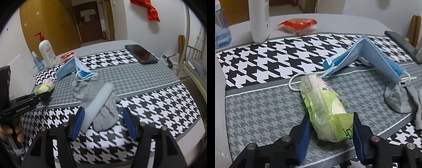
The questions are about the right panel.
As the crow flies, the folded blue face mask at pixel (369, 57) to the houndstooth cloth at pixel (261, 57) is 7.3 inches.
As the crow flies, the white pump bottle at pixel (259, 4) to the red snack packet at pixel (298, 25) is 4.0 inches.
As the crow flies, the green tissue pack at pixel (321, 100) to the spot at pixel (332, 116) is 0.8 inches.
As the crow flies, the spot at pixel (344, 93) to the spot at pixel (337, 146) is 2.9 inches.
As the crow flies, the spot at pixel (318, 147) to the spot at pixel (380, 155) is 2.8 inches.
As the crow flies, the spot at pixel (347, 120) to the spot at pixel (259, 96) is 4.4 inches.
The houndstooth cloth at pixel (261, 57) appears at a camera distance of 7.6 inches.
The spot at pixel (337, 146) has a depth from the camera of 4.5 inches.
